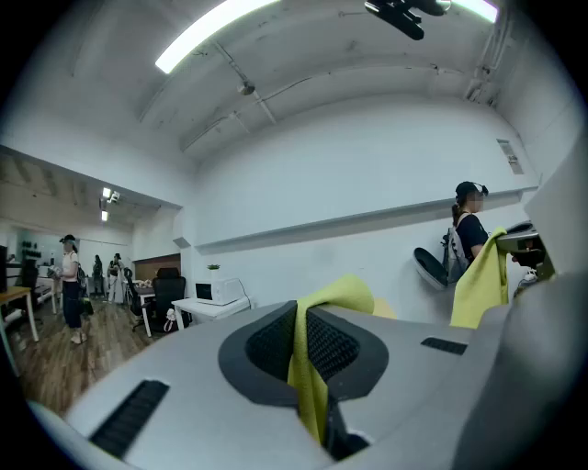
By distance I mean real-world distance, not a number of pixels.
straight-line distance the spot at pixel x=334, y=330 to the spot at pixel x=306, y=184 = 1.40 m
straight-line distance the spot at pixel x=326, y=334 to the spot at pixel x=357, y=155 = 1.54 m
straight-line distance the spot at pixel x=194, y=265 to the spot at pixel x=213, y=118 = 2.29 m
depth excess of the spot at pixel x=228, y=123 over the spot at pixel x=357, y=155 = 0.38 m
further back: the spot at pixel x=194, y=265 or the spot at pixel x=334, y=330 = The spot at pixel x=194, y=265
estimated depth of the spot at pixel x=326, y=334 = 0.07 m
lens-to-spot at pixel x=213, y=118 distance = 1.55 m
